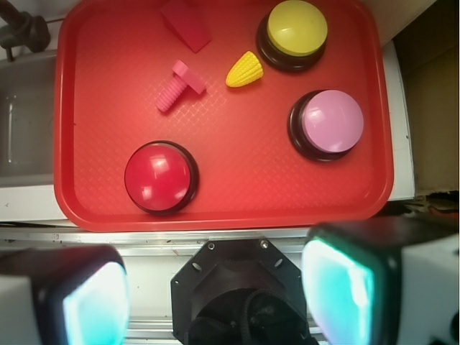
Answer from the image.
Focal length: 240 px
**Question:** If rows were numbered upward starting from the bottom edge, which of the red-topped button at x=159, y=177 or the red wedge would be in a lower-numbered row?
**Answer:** The red-topped button

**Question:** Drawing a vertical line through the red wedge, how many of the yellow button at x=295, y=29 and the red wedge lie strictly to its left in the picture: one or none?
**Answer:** None

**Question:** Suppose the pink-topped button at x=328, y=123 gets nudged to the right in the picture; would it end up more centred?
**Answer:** No

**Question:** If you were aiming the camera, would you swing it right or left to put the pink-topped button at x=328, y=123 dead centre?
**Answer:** Right

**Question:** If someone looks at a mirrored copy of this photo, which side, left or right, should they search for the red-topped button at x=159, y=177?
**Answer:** Right

